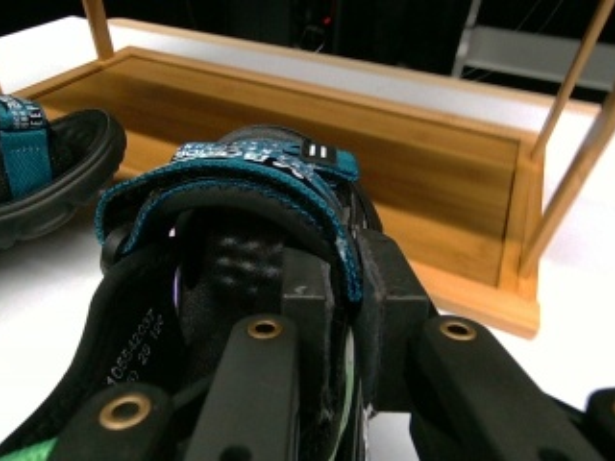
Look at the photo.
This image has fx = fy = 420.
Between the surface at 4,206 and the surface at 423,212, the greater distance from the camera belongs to the surface at 423,212.
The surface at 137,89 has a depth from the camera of 16.2 in.
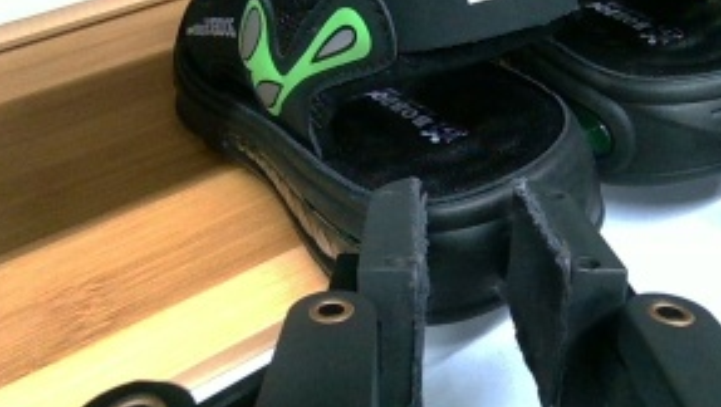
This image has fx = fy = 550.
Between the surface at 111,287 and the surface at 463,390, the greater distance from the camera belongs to the surface at 111,287.
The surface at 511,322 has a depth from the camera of 5.5 in.
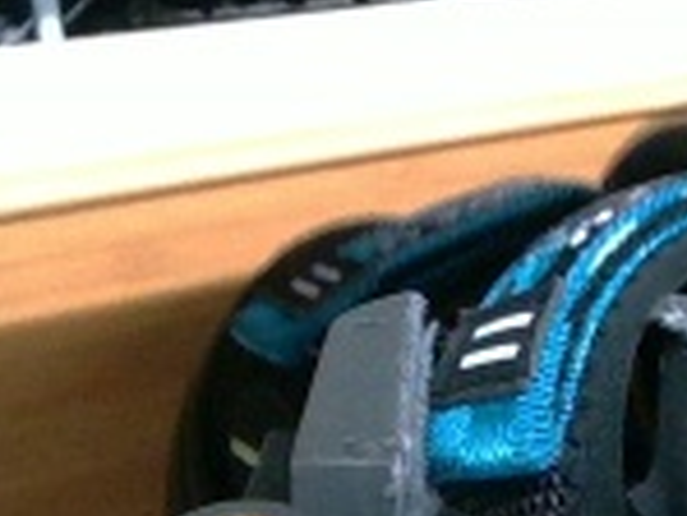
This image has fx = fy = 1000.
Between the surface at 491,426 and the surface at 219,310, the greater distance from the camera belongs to the surface at 219,310.
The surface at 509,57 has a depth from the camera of 15.9 in.
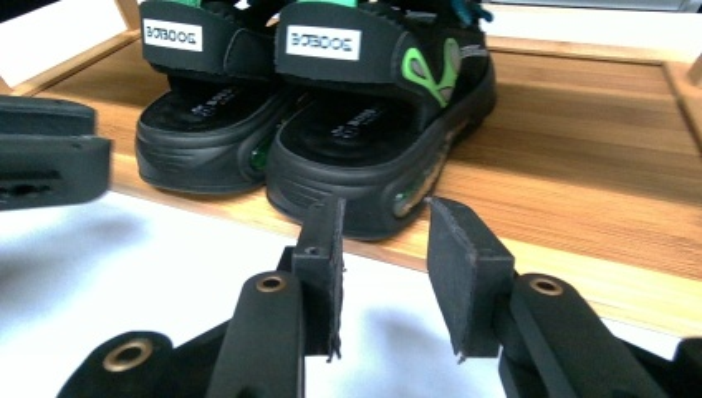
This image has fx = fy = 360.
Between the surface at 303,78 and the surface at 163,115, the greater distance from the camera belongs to the surface at 163,115.
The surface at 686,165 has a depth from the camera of 6.9 in.
